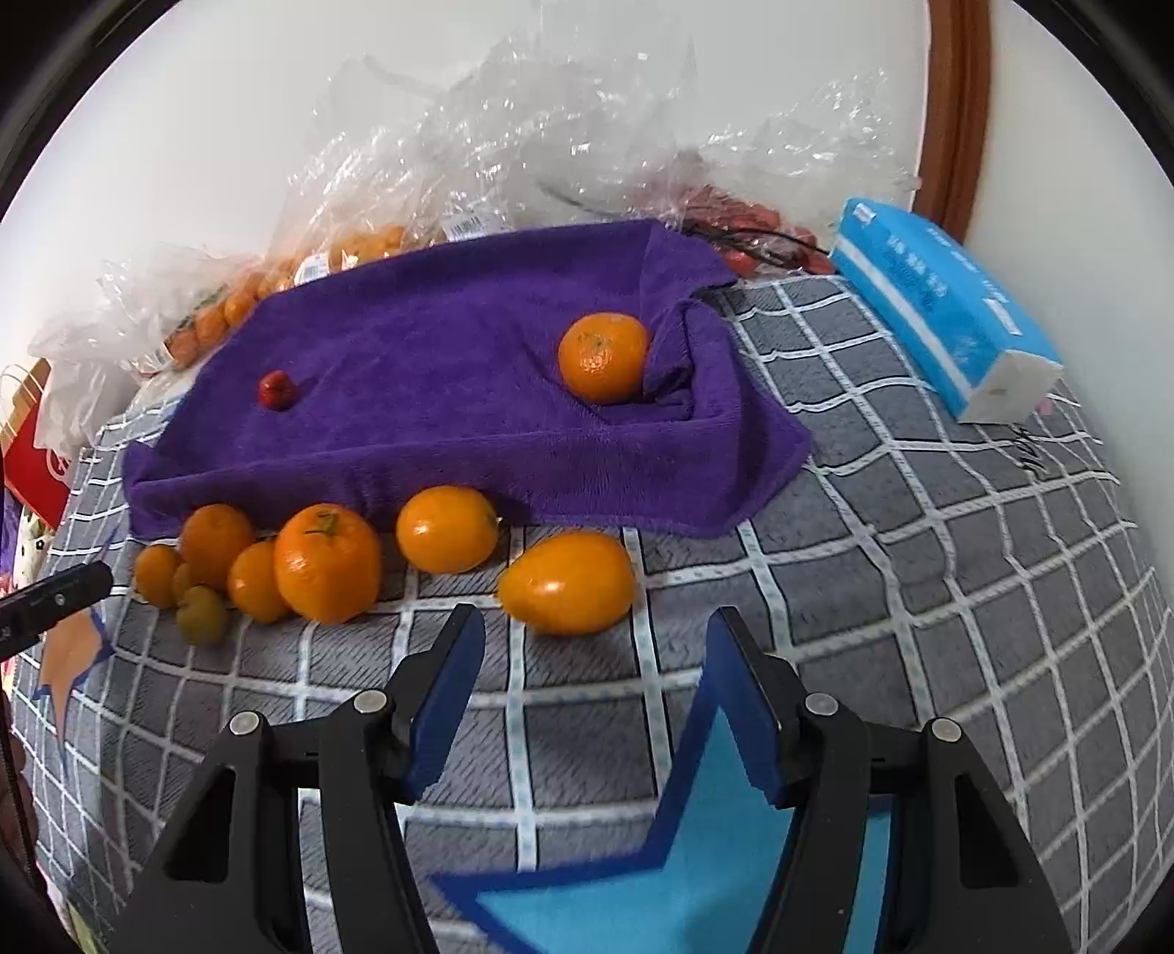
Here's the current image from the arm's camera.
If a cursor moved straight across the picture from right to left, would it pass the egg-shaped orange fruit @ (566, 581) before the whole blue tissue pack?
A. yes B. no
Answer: B
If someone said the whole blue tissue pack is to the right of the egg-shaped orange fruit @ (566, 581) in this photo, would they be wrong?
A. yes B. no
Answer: B
